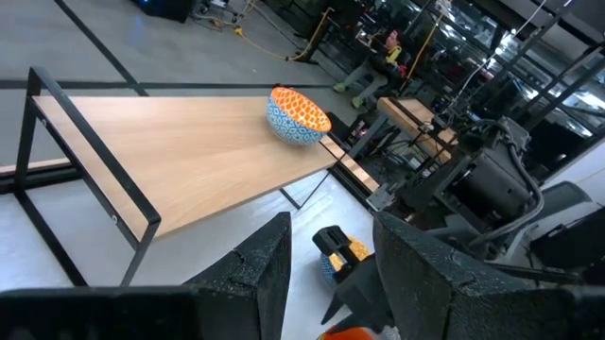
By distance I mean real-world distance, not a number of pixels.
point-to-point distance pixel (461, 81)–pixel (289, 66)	2.23 metres
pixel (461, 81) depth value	3.79 metres
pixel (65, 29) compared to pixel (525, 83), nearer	Pixel (65, 29)
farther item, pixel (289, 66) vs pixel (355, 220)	Pixel (289, 66)
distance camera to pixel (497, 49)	3.62 metres
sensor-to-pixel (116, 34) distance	2.36 metres
